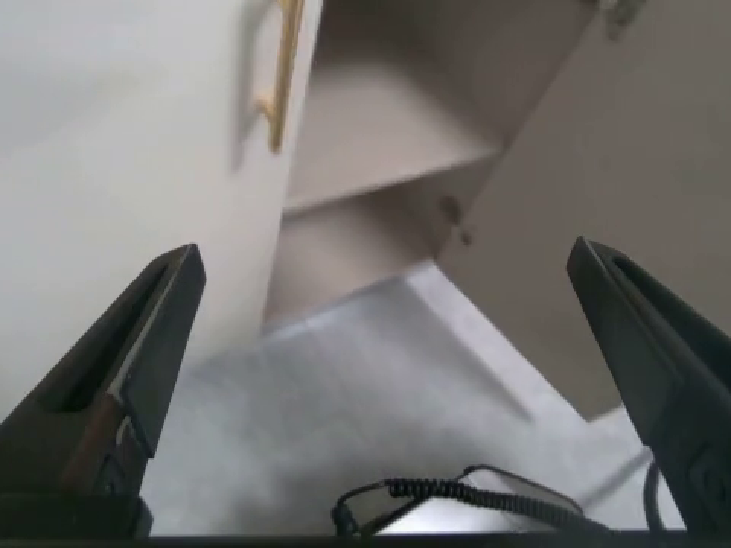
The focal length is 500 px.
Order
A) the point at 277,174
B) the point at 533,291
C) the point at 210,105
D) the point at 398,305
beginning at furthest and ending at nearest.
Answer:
1. the point at 398,305
2. the point at 533,291
3. the point at 277,174
4. the point at 210,105

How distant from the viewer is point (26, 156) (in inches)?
12.48

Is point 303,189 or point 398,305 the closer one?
point 303,189

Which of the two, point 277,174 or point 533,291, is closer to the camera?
point 277,174

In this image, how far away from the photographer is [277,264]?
83.2 cm

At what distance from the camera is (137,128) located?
0.351 meters

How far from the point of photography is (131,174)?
386 mm

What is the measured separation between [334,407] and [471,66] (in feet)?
1.979

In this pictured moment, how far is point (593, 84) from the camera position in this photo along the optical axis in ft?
1.965

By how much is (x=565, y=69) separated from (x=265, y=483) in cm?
73.6

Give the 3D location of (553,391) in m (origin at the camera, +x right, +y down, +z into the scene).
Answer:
(0.379, 0.238, 1.001)

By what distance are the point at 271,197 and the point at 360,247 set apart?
0.403 metres

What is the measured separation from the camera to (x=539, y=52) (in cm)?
64.7

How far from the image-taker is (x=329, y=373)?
89.8 centimetres

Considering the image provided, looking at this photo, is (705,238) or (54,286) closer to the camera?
(54,286)

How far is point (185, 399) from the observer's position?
0.810 m

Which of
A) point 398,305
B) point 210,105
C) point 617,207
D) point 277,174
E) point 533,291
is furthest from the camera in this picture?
point 398,305

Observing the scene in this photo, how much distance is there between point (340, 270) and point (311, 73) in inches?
12.82

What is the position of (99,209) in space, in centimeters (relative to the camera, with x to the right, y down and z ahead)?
(-21.9, -5.3, 40.0)

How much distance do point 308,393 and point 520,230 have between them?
0.451 meters

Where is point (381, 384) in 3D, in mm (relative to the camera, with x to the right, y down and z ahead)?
(29, 204, 916)

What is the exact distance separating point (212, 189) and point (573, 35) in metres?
0.467

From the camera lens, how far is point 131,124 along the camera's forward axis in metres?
0.343
